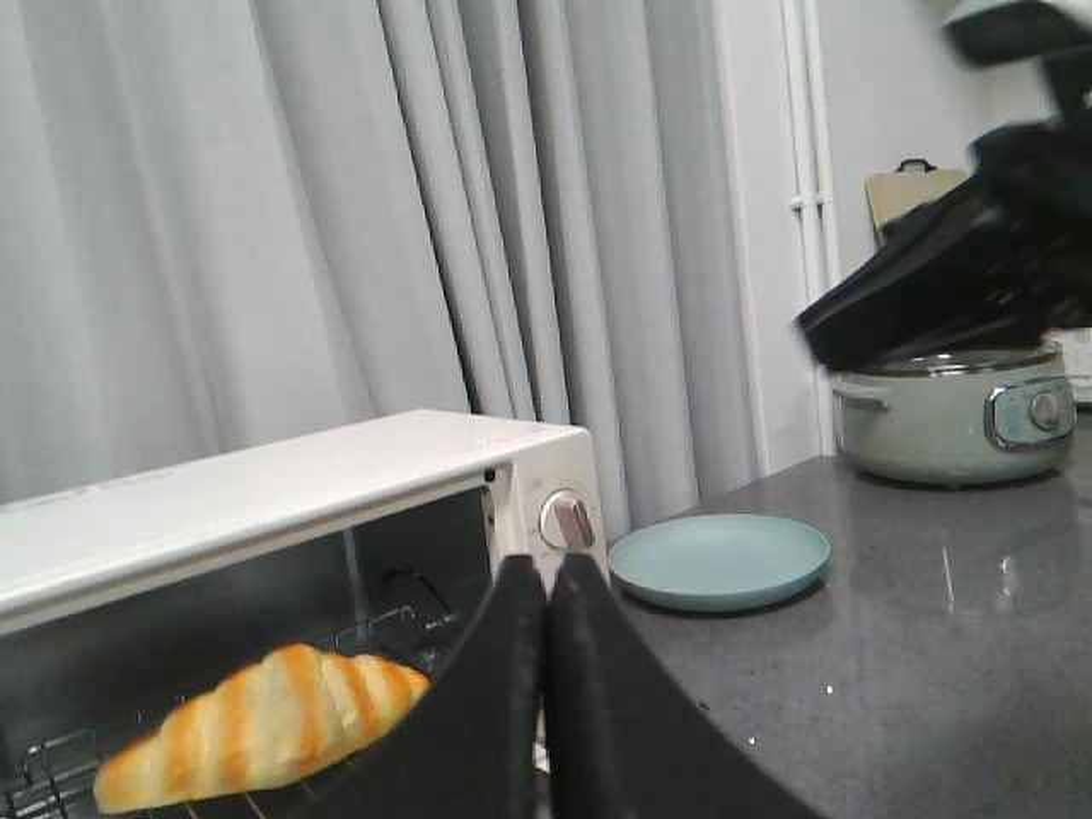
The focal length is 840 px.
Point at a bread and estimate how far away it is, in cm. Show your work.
Location: (294, 712)
Edge pixels: (229, 677), (282, 784)
Size in pixels = sqrt((282 - 229)**2 + (784 - 677)**2) = 119 px
Real size ~ 5.7 cm
Distance = focal length * real size / size in pixels = 840 * 5.7 / 119 = 40.2 cm
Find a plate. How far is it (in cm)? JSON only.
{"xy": [710, 562], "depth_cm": 78.6}
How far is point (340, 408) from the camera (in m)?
0.713
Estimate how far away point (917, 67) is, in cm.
118.9
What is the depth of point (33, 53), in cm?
60.8
